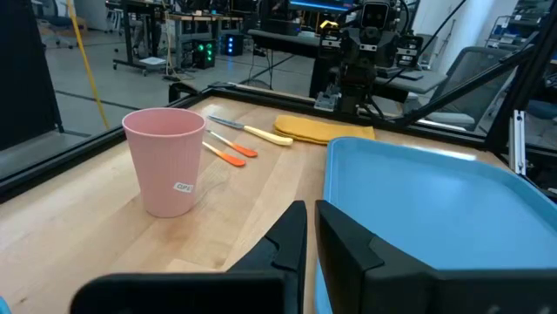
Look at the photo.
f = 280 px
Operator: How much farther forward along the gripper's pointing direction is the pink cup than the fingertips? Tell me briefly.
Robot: 17.5 centimeters forward.
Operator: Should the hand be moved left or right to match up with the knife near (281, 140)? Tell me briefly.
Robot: For the knife near (281, 140), it's left.
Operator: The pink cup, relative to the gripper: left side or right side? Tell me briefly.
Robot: From what I can see, left.
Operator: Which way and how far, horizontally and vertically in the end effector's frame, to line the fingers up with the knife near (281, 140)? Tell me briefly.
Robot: Move 1.1 centimeters left and 9.5 centimeters down.
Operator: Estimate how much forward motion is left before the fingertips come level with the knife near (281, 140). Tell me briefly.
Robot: Still 42.4 centimeters.
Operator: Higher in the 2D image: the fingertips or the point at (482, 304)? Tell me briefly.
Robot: In the 2D image, the fingertips appear higher than the point at (482, 304).
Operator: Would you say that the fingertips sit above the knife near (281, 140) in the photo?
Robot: No.
